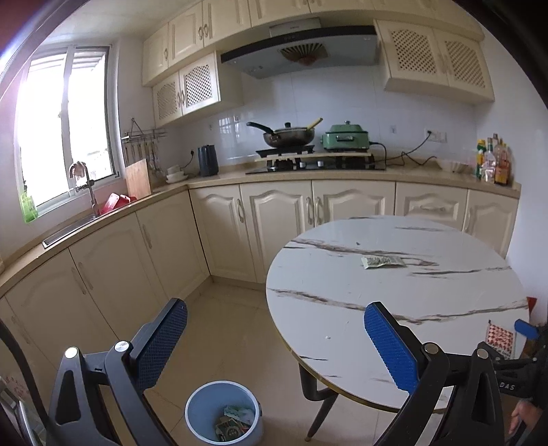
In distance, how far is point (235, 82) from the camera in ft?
4.338

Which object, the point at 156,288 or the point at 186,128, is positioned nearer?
the point at 156,288

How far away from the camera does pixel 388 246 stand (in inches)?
16.06

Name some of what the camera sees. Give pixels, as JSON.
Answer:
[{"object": "pale blue bin", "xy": [224, 413]}]

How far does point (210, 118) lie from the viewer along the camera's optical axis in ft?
5.351

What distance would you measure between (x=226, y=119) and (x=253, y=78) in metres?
0.424

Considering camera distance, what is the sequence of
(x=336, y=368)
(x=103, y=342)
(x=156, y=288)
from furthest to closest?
(x=156, y=288) > (x=103, y=342) > (x=336, y=368)

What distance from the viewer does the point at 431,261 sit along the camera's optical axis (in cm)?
33.1

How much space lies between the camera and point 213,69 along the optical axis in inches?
44.36

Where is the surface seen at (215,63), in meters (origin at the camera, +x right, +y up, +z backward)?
(-0.424, 1.274, -1.100)

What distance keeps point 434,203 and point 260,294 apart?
116.9cm

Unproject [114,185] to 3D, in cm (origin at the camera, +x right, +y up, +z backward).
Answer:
(-115.6, 39.8, -119.6)

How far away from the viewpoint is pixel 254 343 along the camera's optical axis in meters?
1.021

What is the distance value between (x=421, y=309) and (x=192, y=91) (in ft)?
5.910

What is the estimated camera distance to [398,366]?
7.1 cm

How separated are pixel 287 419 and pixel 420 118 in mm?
1843

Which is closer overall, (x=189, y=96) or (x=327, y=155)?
(x=327, y=155)

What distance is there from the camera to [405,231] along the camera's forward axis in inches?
18.44
